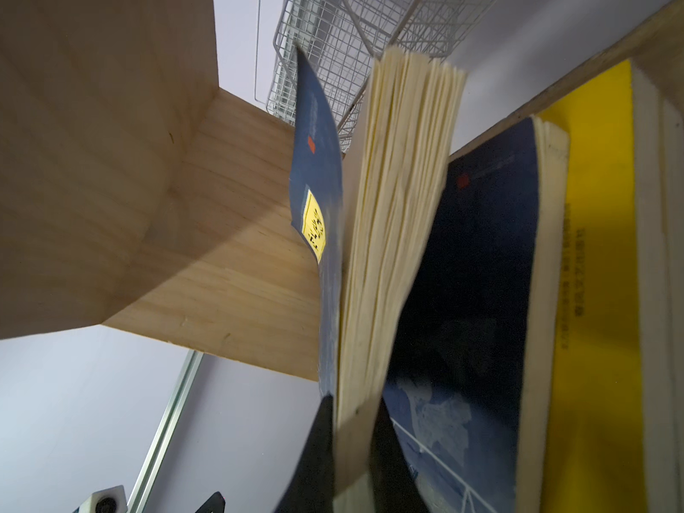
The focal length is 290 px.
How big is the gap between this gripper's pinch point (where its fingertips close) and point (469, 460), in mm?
48

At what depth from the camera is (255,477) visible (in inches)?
25.25

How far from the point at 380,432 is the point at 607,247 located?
0.270 feet

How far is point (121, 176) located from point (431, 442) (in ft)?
0.654

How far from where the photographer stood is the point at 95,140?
0.130 m

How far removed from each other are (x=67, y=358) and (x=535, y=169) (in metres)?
0.783

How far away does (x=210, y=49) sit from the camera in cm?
20.9

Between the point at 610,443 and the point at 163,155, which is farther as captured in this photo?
the point at 163,155

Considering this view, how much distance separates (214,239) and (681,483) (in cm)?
26.0

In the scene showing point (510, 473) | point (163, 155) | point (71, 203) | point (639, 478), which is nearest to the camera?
point (639, 478)

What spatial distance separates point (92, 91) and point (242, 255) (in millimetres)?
143

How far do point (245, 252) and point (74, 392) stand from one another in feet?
1.919

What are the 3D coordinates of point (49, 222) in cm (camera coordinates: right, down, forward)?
(-12.0, -1.3, 12.2)

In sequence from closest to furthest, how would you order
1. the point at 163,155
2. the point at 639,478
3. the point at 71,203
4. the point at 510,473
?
the point at 639,478
the point at 510,473
the point at 71,203
the point at 163,155

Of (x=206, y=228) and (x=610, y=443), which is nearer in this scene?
(x=610, y=443)

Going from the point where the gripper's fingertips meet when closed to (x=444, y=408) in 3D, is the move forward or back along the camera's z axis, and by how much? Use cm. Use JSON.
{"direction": "forward", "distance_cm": 2.3}

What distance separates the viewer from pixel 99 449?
0.570 m

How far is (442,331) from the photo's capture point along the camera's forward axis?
0.129 metres

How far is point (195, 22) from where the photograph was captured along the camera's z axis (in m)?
0.175

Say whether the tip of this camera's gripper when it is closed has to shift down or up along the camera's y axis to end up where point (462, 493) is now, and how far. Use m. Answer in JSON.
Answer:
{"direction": "down", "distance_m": 0.030}

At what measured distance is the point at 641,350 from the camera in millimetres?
71

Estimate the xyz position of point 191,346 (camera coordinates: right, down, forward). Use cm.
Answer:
(-11.3, 6.3, 22.2)

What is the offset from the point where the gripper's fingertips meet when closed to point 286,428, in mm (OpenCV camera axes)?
(-126, 315, 570)

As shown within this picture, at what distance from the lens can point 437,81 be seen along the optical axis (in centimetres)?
7.4

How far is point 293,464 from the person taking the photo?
664mm

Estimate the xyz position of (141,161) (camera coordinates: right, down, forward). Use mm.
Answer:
(-120, -54, 175)

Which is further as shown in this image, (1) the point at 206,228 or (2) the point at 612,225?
(1) the point at 206,228
